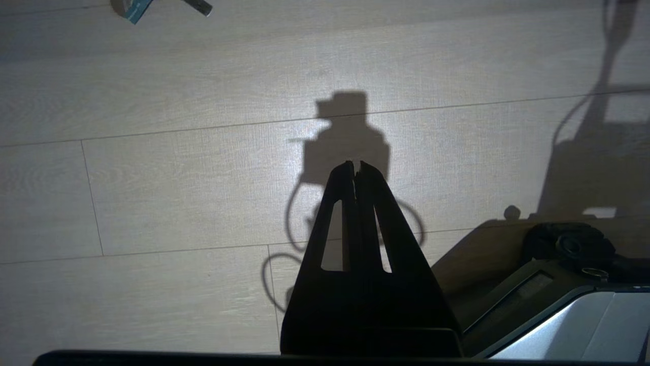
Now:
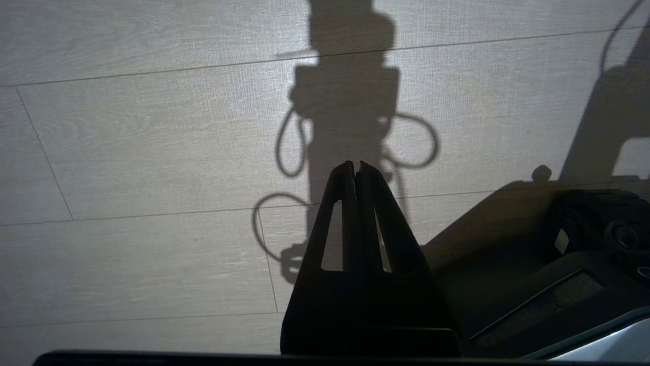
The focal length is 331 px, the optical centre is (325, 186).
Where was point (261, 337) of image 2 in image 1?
out of view
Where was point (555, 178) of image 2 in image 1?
[525, 217]
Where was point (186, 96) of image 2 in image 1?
[215, 148]
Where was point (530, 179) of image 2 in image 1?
[503, 217]
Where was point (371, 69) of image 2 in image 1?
[364, 127]
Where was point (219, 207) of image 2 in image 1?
[233, 243]
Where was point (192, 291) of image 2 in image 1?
[201, 328]
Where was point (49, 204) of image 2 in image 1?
[84, 240]
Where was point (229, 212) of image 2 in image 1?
[242, 248]
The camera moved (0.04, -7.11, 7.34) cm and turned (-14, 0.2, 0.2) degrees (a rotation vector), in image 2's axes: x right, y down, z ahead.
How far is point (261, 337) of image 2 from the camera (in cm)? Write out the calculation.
In image 1: out of view, so can't triangulate
Estimated depth ~ 58.2 cm
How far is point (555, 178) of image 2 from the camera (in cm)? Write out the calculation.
In image 1: (525, 217)
Lens distortion: small
With the camera's turn undone = (525, 217) rotated by (14, -0.2, -0.2) degrees = (525, 135)
Disparity in y = 135 - 178 = -43 px
Pixels from centre = 135 - 186 = -51 px
Depth = (focal length * move down - pixels from centre * move ahead) / disparity = (331 * (-7.11) - (-51) * 7.34) / (-43) = (-2353.41 - (-374.34)) / (-43) = -1979.07 / (-43) = 46.0 cm
